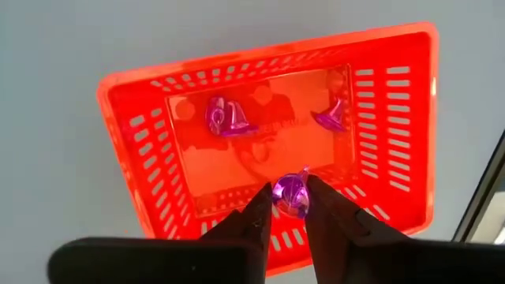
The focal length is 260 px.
Prompt: Which would be the incorrect pick if the instruction was 'take the one on the left in this view', the tiny purple trinket @ <229, 125> or the small purple trinket @ <328, 118>?
Response: The small purple trinket

Prompt: If a laser pointer's dot moved from the tiny purple trinket @ <229, 125> to the small purple trinket @ <328, 118> on a screen displaying this picture, would it travel left or right?
Response: Right

